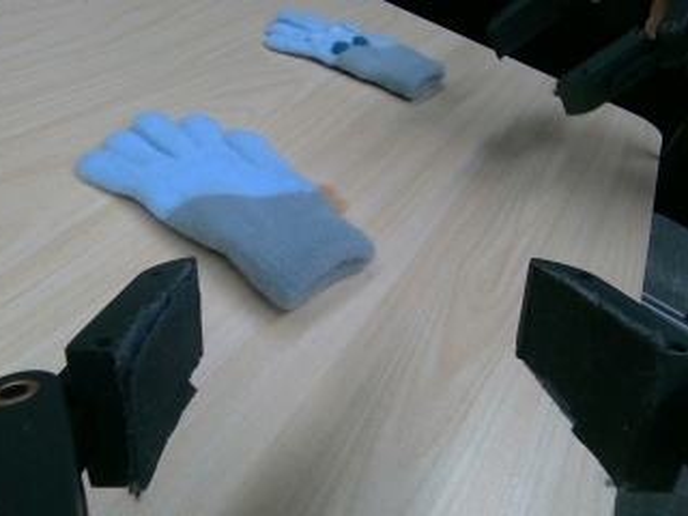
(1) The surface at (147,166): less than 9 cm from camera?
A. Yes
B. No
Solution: B
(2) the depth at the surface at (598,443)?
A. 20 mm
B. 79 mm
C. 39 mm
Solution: B
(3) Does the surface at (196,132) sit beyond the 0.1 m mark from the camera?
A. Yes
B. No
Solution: A
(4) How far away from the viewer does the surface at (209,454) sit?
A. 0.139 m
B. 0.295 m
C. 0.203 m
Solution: A
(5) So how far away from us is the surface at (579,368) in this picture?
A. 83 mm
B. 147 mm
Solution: A
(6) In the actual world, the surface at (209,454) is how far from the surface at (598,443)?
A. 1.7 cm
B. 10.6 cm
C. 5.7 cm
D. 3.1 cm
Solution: B
